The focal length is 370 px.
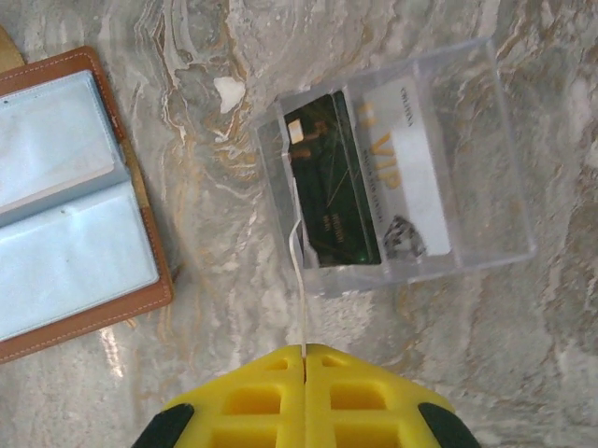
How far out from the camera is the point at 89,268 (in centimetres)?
20.4

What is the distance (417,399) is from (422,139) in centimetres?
13.6

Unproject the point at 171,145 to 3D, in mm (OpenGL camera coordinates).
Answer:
(-77, 48, -219)

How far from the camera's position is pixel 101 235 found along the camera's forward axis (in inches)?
8.08

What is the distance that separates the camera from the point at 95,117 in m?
0.206

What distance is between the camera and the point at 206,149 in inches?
8.65

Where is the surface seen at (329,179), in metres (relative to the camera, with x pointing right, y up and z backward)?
(0.015, 0.023, -0.184)

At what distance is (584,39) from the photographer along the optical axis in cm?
22.8

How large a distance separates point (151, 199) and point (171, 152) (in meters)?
0.031

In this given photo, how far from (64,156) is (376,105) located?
0.173 metres

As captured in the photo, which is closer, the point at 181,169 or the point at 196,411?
the point at 196,411

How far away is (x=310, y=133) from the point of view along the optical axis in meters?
0.185

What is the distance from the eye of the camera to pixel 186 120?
21.9 centimetres

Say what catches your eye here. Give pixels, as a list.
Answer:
- thin whitish credit card (298, 281)
- clear tray (476, 158)

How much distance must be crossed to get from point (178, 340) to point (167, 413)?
0.572 feet

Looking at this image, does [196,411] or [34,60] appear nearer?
[196,411]

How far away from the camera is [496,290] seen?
0.230 m

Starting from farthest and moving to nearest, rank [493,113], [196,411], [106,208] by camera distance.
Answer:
[493,113]
[106,208]
[196,411]
